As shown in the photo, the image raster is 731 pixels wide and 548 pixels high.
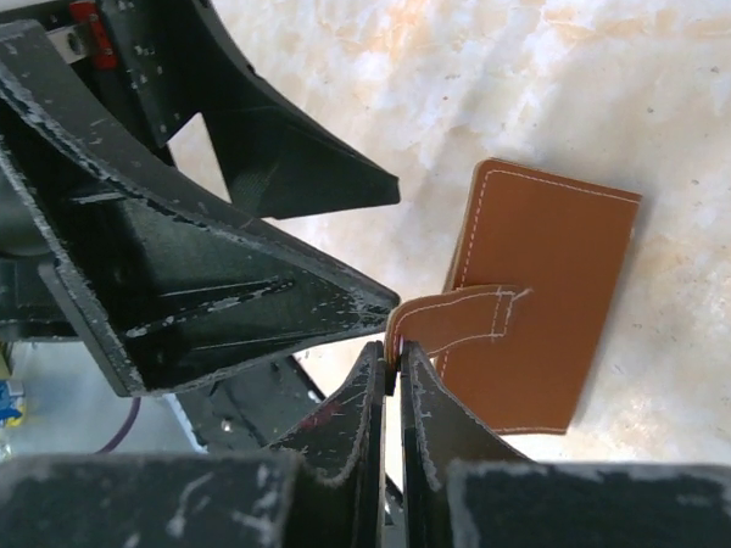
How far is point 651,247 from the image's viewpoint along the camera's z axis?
20.5 cm

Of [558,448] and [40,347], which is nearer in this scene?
[558,448]

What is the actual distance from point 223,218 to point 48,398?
636 millimetres

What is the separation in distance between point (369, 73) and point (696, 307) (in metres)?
0.224

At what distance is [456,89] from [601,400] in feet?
0.560

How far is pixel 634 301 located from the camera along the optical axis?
20.9 centimetres

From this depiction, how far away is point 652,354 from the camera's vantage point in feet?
0.665

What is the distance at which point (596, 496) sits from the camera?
0.031 m

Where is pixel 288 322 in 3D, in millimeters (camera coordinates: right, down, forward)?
(-23, 15, 164)

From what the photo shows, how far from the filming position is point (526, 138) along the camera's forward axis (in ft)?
0.806

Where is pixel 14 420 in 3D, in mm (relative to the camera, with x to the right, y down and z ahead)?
(-442, 186, 697)

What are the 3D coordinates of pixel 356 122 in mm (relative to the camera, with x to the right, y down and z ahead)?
(-5, -93, 327)

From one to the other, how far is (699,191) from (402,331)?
0.137m

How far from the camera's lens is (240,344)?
6.62 inches

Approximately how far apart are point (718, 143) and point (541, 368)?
0.361 feet

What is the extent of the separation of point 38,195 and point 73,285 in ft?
0.079

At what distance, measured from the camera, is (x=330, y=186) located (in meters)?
0.237

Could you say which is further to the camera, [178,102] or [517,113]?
[517,113]

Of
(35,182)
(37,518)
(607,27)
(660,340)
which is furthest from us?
(607,27)

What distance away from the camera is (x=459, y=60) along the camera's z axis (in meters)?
0.275

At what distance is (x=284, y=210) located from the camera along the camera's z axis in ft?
0.802

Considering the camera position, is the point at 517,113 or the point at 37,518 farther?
the point at 517,113

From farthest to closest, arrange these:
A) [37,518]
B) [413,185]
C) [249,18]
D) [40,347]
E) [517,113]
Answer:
[40,347] → [249,18] → [413,185] → [517,113] → [37,518]
